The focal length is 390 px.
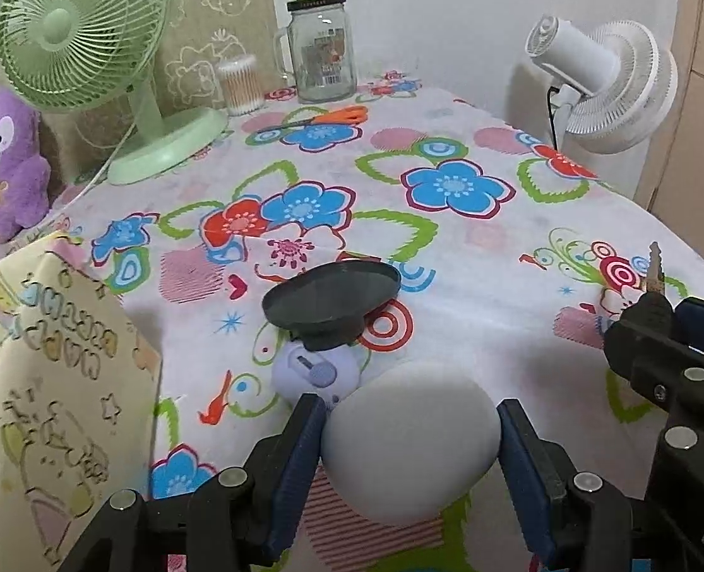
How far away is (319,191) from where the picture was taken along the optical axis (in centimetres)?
29.4

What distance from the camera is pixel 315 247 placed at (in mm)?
235

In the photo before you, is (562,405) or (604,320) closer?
(562,405)

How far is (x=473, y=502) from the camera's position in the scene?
4.98 inches

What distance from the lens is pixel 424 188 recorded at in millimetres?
277

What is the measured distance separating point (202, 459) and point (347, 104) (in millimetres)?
412

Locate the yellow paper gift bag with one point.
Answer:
(24, 400)

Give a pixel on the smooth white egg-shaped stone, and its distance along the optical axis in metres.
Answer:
(410, 447), 0.099 metres

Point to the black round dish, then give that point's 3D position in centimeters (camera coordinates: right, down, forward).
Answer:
(332,296), at (-0.9, 0.5, 18.4)

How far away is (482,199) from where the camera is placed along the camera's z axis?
0.259 metres

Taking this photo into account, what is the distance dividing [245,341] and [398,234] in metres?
0.114

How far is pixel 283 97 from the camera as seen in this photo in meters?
0.499

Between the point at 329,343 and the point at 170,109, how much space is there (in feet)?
1.685

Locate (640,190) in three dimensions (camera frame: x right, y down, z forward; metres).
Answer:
(0.931, -0.333, 0.989)

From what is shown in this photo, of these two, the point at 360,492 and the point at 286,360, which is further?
the point at 286,360

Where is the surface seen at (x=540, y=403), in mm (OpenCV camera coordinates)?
(81, 52, 149)

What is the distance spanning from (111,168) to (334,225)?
0.352 metres

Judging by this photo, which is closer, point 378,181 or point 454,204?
point 454,204

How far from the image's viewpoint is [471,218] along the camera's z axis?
0.245 meters

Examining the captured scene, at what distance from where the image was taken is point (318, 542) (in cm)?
12.5
